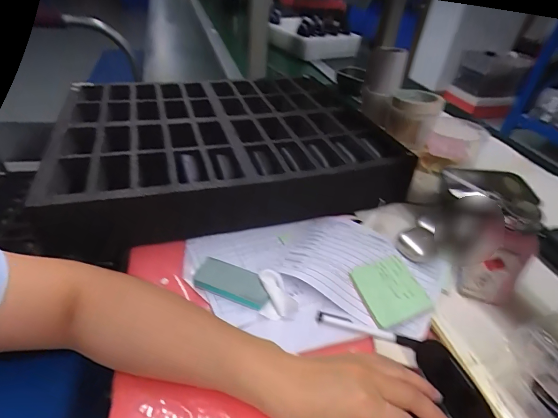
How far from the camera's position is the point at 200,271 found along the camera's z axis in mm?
428

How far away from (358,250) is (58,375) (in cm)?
63.0

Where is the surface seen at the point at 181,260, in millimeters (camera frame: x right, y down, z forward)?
(-127, 68, 445)

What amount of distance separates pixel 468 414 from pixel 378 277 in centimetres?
17.3

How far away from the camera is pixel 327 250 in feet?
1.511

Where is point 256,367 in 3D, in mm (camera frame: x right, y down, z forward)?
(-19, 134, 287)

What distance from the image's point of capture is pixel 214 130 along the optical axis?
599 mm

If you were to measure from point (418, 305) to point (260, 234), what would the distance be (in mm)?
231

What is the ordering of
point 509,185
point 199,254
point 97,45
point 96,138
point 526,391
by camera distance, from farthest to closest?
point 97,45 → point 96,138 → point 199,254 → point 509,185 → point 526,391

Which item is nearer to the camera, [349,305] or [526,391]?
[526,391]

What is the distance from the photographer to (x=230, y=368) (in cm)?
28.8

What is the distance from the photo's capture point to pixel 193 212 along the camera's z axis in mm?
433

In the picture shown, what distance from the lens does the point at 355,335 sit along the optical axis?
1.266ft

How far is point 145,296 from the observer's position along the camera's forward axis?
328mm

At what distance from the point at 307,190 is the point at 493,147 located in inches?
20.59

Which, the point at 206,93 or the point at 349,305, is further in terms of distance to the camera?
the point at 206,93

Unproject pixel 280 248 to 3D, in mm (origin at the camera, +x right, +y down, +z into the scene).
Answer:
(2, 55, 479)

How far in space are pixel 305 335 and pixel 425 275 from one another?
181 mm

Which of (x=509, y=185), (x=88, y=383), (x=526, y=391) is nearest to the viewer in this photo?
(x=526, y=391)

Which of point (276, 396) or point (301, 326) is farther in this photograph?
point (301, 326)

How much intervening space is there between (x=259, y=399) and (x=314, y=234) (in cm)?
25.4

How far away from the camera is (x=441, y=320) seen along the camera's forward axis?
0.404 meters

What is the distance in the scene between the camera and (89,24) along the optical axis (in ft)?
3.207
